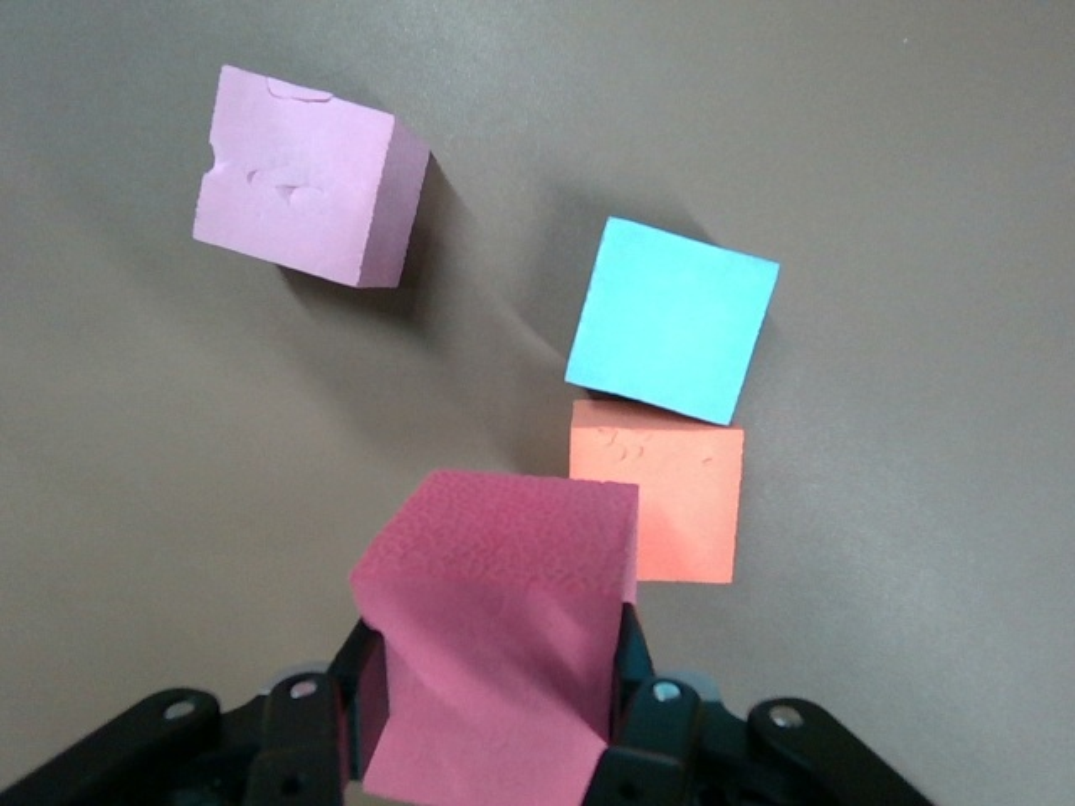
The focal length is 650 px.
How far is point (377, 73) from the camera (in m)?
0.272
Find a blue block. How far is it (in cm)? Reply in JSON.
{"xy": [672, 321], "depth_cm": 22.6}
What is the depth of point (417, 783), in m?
0.141
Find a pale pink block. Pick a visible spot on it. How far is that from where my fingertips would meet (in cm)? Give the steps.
Where the fingertips would meet: at (501, 656), depth ≈ 16.4 cm
Pale pink block: at (306, 177), depth ≈ 22.4 cm
Ahead = object depth − fingertip depth = 22.4 − 16.4 = 6.0 cm
Right of the fingertips ≈ -7.1 cm
Down from the fingertips ≈ -14.3 cm
Total distance = √(ahead² + right² + down²) = √(6.0² + (-7.1)² + (-14.3)²) = 17.1 cm
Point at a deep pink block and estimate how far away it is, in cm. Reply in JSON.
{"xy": [501, 630], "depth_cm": 12.8}
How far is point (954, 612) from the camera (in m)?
0.301
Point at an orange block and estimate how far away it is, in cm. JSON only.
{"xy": [655, 501], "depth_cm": 23.9}
